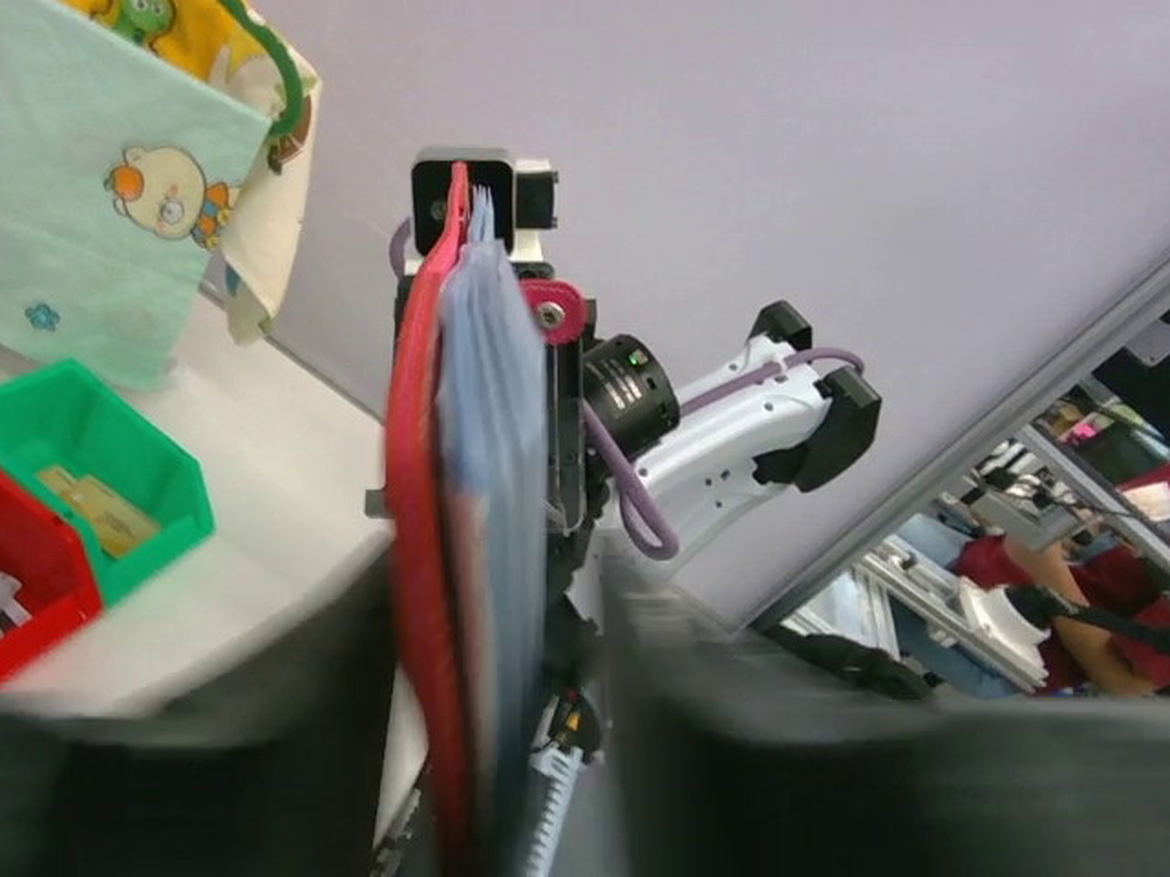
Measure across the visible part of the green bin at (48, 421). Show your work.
Real size: about 18.0 cm
Edges: (16, 379), (172, 558)
Size in the image = sqrt((172 - 16)^2 + (558 - 379)^2) = 237 px
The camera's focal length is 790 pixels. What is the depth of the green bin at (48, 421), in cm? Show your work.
Depth = focal length * real size / size in the image = 790 * 18.0 / 237 = 60.0 cm
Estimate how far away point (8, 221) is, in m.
0.577
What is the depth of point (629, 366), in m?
0.377
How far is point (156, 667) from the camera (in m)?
0.582
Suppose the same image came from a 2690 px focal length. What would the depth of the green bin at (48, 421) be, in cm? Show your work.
Depth = focal length * real size / size in the image = 2690 * 18.0 / 237 = 204.3 cm
